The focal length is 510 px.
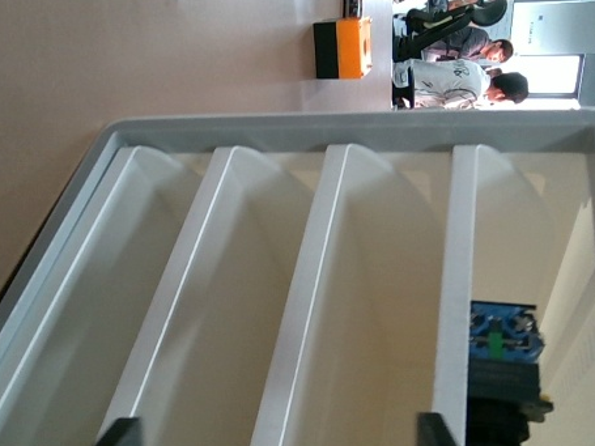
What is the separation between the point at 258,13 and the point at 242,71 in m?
0.076

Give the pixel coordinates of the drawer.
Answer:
[382,352]

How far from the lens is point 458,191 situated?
0.775 feet

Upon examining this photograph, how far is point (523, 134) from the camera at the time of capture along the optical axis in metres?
0.249

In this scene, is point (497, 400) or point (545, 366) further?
point (545, 366)

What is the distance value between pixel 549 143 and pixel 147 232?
0.219m

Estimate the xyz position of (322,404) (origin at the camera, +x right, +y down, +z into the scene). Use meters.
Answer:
(0.012, 0.086, 0.237)

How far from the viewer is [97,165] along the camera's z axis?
0.296m

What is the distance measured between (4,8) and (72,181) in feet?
0.298

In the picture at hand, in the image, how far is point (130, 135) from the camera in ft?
1.013

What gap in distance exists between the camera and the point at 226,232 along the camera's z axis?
26.9cm

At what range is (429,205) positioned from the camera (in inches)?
10.96

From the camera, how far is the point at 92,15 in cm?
30.2

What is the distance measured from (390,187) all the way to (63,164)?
0.182 meters

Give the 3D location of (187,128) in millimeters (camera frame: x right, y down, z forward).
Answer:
(-64, -55, 298)

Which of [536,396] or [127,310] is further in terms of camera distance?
[127,310]

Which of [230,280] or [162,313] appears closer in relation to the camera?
[162,313]

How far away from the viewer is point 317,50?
0.708 m
